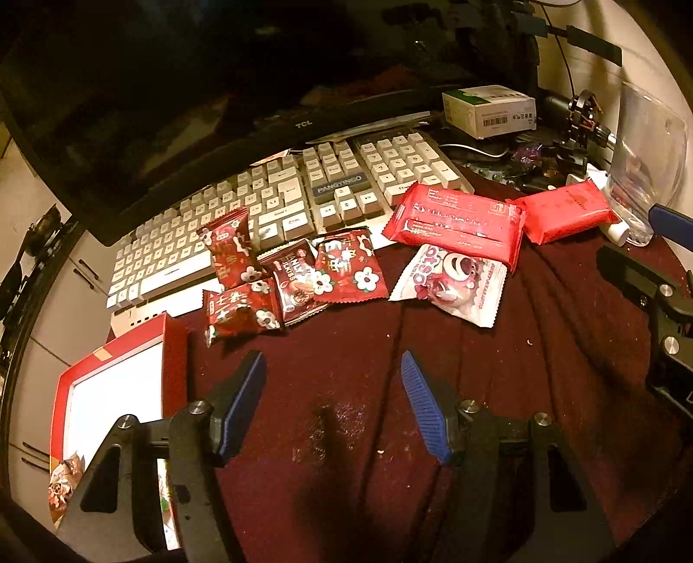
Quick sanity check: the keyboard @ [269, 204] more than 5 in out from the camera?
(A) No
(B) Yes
(B) Yes

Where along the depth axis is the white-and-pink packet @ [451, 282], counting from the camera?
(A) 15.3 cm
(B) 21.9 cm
(A) 15.3 cm

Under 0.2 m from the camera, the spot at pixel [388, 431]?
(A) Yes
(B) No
(A) Yes

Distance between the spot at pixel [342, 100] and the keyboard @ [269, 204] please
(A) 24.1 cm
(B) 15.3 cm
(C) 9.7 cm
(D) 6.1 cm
(B) 15.3 cm

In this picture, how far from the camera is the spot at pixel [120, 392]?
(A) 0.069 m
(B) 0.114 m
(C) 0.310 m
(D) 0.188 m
(D) 0.188 m

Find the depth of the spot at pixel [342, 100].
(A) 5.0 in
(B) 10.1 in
(B) 10.1 in

